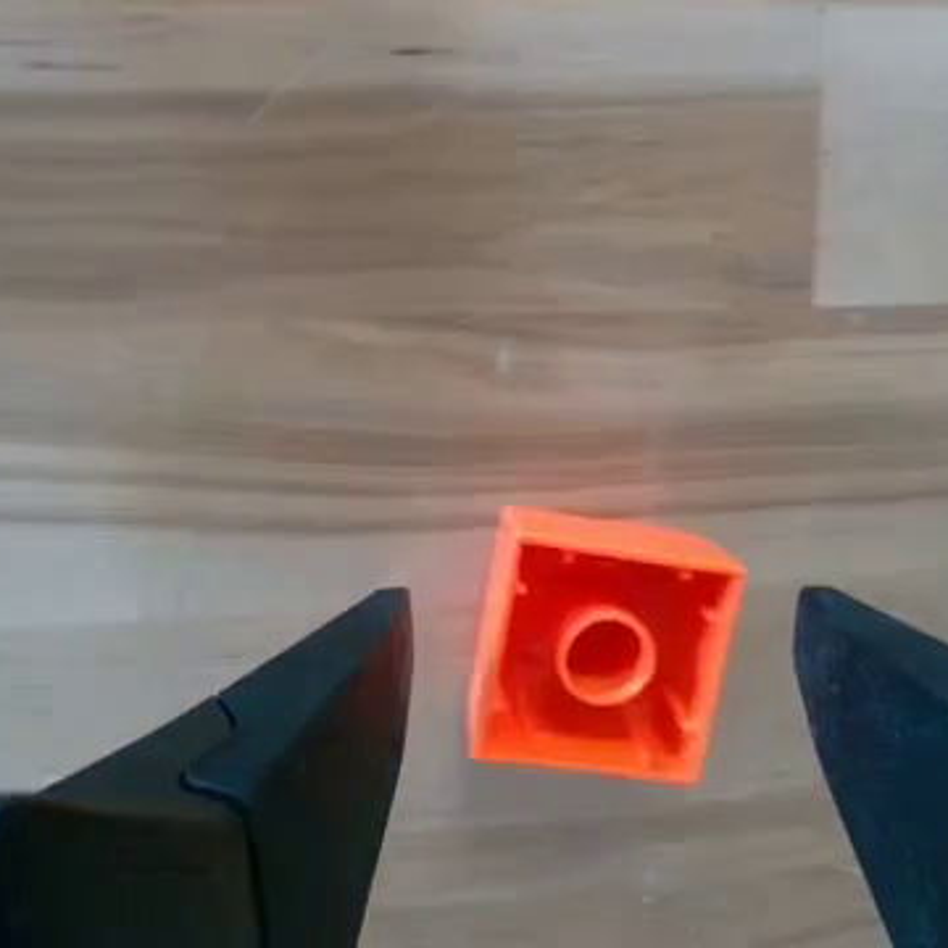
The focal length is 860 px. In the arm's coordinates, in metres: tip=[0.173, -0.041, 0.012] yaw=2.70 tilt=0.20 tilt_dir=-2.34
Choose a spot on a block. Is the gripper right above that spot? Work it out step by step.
Block: at (612, 591)
Where the gripper would land: (605, 600)
Offset right in the picture ≈ 0.001 m
Offset up in the picture ≈ 0.002 m
Picture right, in the arm's axes = (cos(yaw), sin(yaw)) = (cos(2.70), sin(2.70)) = (-0.904, 0.427)
Picture up, in the arm's axes = (-sin(yaw), cos(yaw)) = (-0.427, -0.904)
Move = offset right · picture right + offset up · picture up = 0.001 · (-0.904, 0.427) + 0.002 · (-0.427, -0.904) = (-0.002, -0.001) m
New position = tip + move = (0.173, -0.041) + (-0.002, -0.001) = (0.171, -0.042) m
Distance to move = √((-0.002)² + (-0.001)²) = 0.002 m
Lined up (within 0.02 m)? 0.002 < 0.02, so yes
